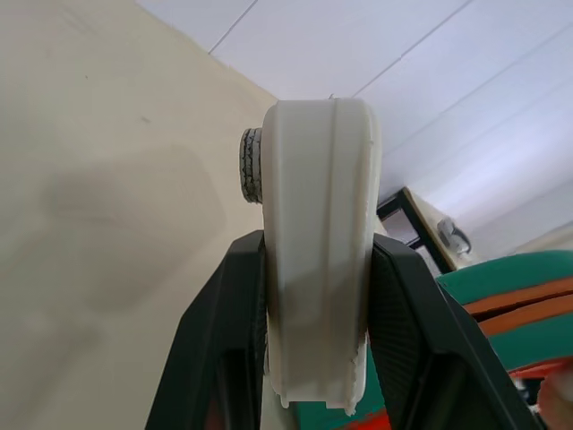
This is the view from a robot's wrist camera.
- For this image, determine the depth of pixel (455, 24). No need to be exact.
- Maybe 54 centimeters.
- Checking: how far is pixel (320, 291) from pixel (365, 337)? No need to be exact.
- It comes to 2 centimeters.
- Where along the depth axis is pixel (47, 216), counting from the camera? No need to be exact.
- Roughly 18 centimeters.
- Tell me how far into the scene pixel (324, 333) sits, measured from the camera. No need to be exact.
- I'd estimate 9 centimeters.
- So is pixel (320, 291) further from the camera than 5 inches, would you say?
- no
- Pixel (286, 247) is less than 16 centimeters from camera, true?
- yes
